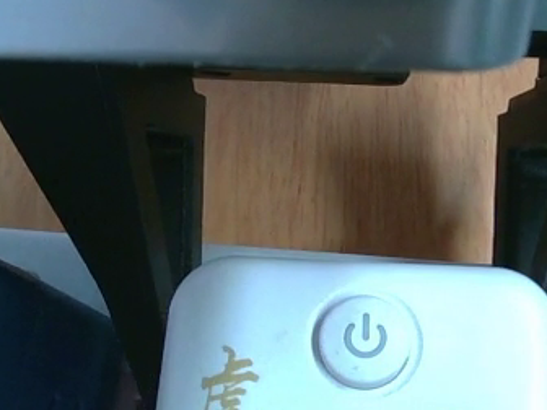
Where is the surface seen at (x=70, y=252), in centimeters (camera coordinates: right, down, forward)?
(-5.1, 1.3, 17.0)

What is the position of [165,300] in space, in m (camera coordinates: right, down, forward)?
(-0.019, 0.017, 0.118)

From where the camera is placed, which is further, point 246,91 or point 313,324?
point 246,91

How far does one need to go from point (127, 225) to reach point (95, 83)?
0.076 ft

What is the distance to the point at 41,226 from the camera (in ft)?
0.642

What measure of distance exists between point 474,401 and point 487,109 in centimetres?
13.6

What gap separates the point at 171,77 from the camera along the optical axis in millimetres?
131

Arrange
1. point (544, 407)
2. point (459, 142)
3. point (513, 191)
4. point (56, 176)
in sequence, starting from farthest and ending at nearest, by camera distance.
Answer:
point (459, 142), point (513, 191), point (56, 176), point (544, 407)

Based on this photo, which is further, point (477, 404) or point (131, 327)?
point (131, 327)

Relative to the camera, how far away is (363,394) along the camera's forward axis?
8.2 cm

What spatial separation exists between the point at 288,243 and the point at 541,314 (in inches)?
4.17

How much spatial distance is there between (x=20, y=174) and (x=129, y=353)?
10.4cm

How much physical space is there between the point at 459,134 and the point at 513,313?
118 millimetres

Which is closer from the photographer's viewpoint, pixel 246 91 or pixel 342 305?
pixel 342 305

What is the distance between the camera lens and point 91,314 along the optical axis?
0.444 ft

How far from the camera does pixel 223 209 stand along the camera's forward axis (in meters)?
0.192

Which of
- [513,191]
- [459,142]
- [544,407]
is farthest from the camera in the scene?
[459,142]

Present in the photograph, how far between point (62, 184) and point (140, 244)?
0.015 metres

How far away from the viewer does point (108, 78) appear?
0.325 ft

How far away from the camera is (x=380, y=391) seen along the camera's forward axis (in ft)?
0.270

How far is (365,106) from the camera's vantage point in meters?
0.202

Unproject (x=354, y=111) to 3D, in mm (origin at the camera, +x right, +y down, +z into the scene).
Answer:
(26, -29, 201)

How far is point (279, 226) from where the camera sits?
0.189 meters
